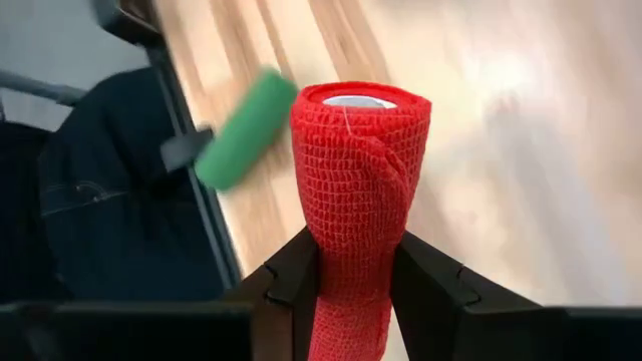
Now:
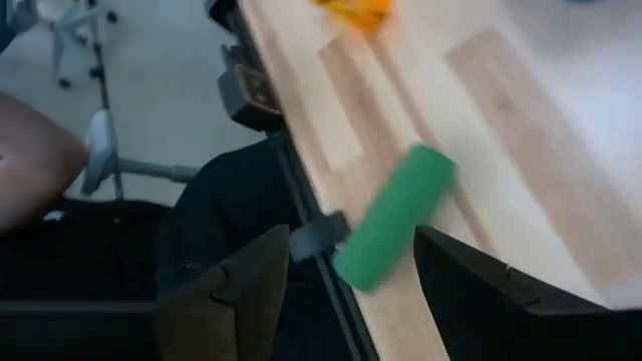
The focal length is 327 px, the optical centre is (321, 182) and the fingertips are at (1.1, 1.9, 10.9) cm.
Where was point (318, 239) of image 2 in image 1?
[189, 150]
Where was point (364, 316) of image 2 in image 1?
[224, 215]
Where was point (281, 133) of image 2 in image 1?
[159, 52]
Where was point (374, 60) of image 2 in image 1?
out of view
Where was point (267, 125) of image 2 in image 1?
[143, 40]
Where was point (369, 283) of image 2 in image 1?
[228, 186]
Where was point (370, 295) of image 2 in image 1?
[229, 197]
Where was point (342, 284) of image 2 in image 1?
[209, 192]
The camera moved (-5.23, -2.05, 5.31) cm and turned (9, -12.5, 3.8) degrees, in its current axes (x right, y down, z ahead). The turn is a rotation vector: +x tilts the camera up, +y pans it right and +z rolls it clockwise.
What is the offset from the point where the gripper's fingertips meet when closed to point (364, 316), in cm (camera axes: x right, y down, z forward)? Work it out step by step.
In image 1: (224, 215)
Lens distortion: small
Without the rotation = (224, 215) rotated by (-9, 12.5, -3.8) degrees = (300, 270)
Parallax in x = 300 - 364 = -64 px
Pixels from centre = 300 - 321 = -21 px
Depth = (focal length × move right - pixels from centre × move ahead) / parallax = (327 × (-5.23) - (-21) × 5.31) / (-64) = (-1710.21 - (-111.51)) / (-64) = -1598.7 / (-64) = 25.0 cm
Right of the camera = (x - centre x) × depth / focal length = (364 - 321) × 25.0 / 327 = 3.3 cm
Down from the camera = (y - centre y) × depth / focal length = (316 - 182) × 25.0 / 327 = 10.2 cm
Offset = (right, down, depth) - fingertips = (3.3, 10.2, 25.0) - (1.1, 1.9, 10.9) = (2.2, 8.3, 14.1) cm
Is that point where the fingertips would close? no
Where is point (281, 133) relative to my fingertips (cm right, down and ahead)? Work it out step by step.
In image 1: (159, 52)
Lens distortion: small
Without the rotation = (159, 52) rotated by (-9, 12.5, -3.8) degrees = (240, 123)
Parallax in x = 240 - 281 = -41 px
Pixels from centre = 240 - 321 = -81 px
Depth = (focal length × move right - pixels from centre × move ahead) / parallax = (327 × (-5.23) - (-81) × 5.31) / (-41) = (-1710.21 - (-430.11)) / (-41) = -1280.1 / (-41) = 31.2 cm
Right of the camera = (x - centre x) × depth / focal length = (281 - 321) × 31.2 / 327 = -3.8 cm
Down from the camera = (y - centre y) × depth / focal length = (133 - 182) × 31.2 / 327 = -4.7 cm
Offset = (right, down, depth) - fingertips = (-3.8, -4.7, 31.2) - (1.1, 1.9, 10.9) = (-4.9, -6.6, 20.3) cm
Is that point where the fingertips would close? no
